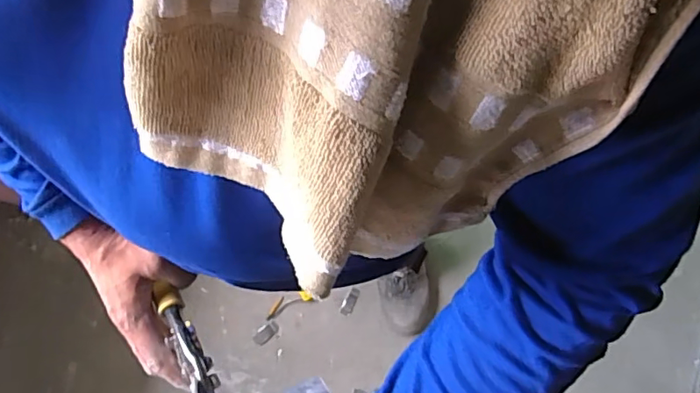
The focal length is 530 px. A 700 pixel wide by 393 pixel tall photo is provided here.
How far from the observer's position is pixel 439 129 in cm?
20.1

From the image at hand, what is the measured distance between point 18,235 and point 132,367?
0.441 m

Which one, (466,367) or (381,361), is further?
(381,361)

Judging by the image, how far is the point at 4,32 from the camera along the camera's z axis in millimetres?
230

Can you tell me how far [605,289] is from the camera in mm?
286

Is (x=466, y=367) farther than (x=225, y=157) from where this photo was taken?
Yes

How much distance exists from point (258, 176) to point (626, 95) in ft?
0.498

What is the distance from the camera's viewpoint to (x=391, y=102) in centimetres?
17.9

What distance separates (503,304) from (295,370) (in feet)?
3.583

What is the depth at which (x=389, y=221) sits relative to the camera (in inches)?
9.83

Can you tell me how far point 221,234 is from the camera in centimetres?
32.7

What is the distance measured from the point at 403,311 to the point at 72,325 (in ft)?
2.723

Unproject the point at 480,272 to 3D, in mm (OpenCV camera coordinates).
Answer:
(84, 49, 341)

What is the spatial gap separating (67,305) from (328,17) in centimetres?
140.0

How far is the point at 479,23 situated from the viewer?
169 millimetres

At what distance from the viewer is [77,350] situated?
4.307ft

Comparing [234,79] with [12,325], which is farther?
[12,325]

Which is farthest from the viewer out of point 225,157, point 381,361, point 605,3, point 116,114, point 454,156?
point 381,361

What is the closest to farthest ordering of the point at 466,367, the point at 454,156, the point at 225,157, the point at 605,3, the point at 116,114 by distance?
the point at 605,3 < the point at 454,156 < the point at 225,157 < the point at 116,114 < the point at 466,367

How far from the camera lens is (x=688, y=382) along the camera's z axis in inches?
52.92

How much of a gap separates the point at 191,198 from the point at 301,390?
0.552 ft

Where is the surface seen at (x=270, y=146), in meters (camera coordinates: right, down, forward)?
(-0.034, -0.021, 0.224)

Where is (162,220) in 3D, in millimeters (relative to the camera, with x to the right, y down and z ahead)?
(-114, 15, 322)
